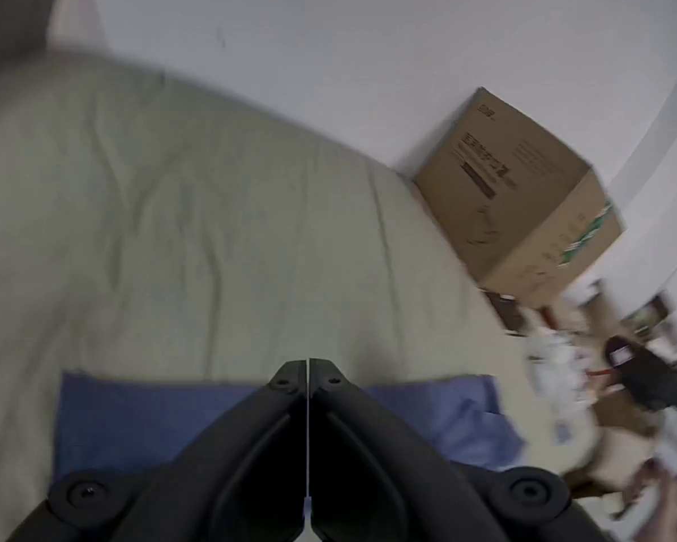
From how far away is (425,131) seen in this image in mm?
1170

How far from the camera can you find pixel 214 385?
0.31m

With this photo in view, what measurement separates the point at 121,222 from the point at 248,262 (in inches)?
7.52

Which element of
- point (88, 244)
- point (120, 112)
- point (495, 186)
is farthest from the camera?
point (495, 186)

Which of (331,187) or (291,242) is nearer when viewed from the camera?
(291,242)

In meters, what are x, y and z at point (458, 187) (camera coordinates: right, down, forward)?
(0.444, -0.292, 1.102)

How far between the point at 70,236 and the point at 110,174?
150 mm

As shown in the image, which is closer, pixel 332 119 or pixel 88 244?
pixel 88 244

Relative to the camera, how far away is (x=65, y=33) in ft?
1.86

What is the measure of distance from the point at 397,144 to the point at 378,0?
0.56 m

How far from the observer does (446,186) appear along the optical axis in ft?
3.78

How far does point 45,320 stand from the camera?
0.757 feet

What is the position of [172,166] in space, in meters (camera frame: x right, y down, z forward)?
(-0.297, -0.184, 0.503)

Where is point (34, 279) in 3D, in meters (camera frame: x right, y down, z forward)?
(-0.323, 0.022, 0.243)

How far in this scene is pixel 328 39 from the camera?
846 millimetres

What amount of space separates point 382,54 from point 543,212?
2.366 ft

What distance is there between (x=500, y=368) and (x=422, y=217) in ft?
1.81

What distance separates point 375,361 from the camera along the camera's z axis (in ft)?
1.57

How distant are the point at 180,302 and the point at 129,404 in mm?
140

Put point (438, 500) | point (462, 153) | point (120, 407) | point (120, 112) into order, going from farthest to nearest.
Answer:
1. point (462, 153)
2. point (120, 112)
3. point (120, 407)
4. point (438, 500)

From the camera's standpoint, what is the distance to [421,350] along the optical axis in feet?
1.85

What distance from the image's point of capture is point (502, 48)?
3.087 ft

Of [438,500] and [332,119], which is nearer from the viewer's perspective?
[438,500]
